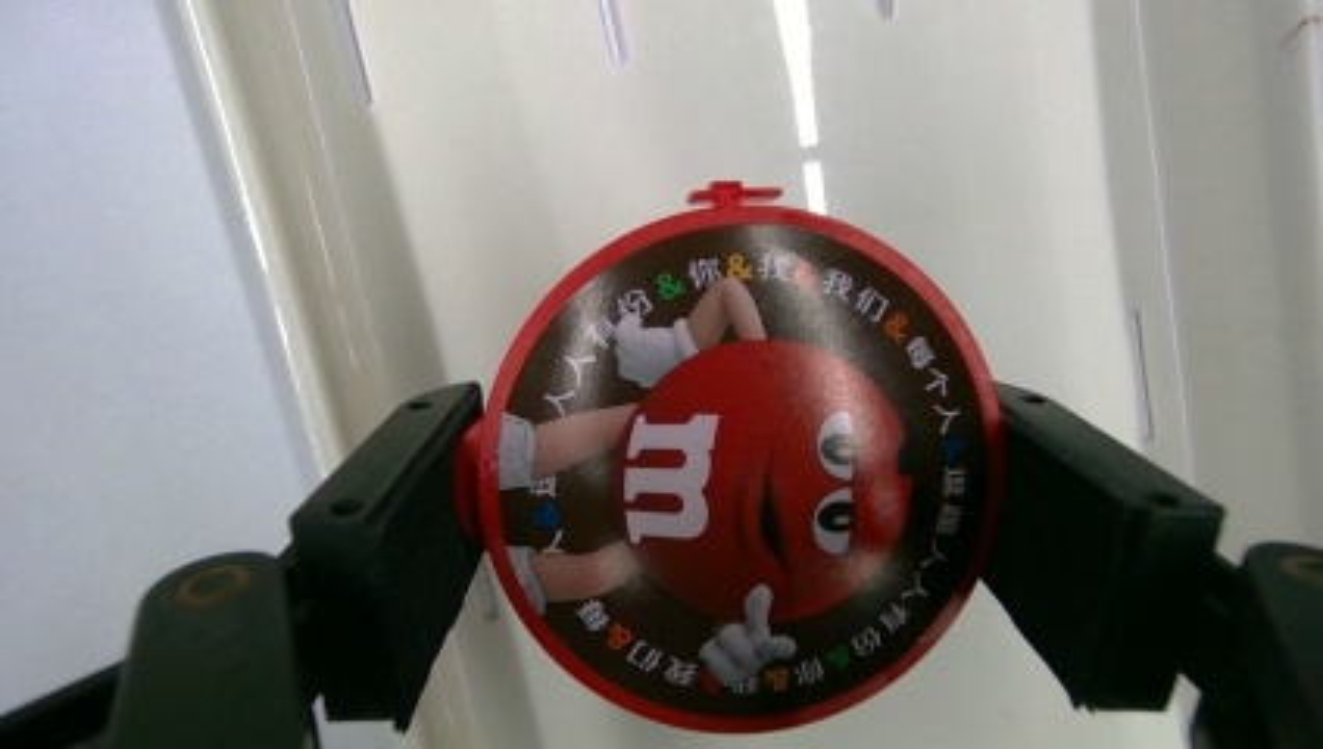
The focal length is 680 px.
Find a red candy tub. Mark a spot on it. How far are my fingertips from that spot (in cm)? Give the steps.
Where the fingertips would meet: at (713, 413), depth ≈ 11.2 cm
Red candy tub: at (734, 469), depth ≈ 7.7 cm
Ahead = object depth - fingertip depth = 7.7 - 11.2 = -3.5 cm
Right of the fingertips ≈ 0.0 cm
Down from the fingertips ≈ 0.4 cm
Total distance = √(ahead² + right² + down²) = √((-3.5)² + 0.0² + 0.4²) = 3.5 cm
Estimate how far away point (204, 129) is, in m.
0.138
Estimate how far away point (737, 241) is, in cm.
7.6
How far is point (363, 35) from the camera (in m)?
0.140
